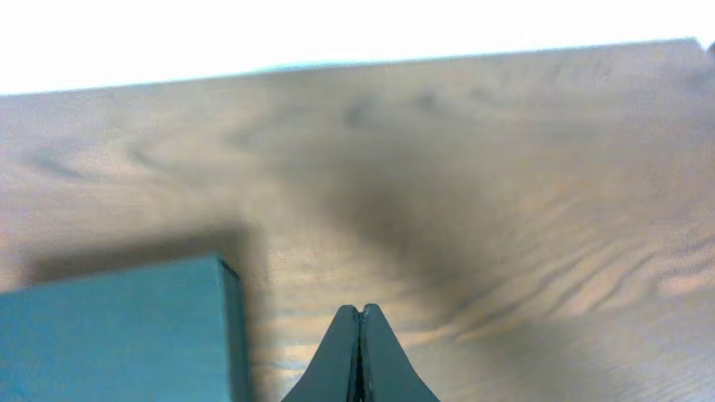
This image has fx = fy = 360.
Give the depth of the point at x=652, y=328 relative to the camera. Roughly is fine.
36 centimeters.

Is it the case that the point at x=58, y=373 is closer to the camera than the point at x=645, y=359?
Yes.

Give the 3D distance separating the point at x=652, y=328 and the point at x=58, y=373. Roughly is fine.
51 centimeters.

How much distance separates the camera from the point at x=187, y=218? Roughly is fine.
36 centimeters.

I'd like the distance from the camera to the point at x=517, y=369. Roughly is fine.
34 centimeters.

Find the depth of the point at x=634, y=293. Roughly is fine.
37 centimeters.

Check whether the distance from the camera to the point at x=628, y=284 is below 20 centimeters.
No.

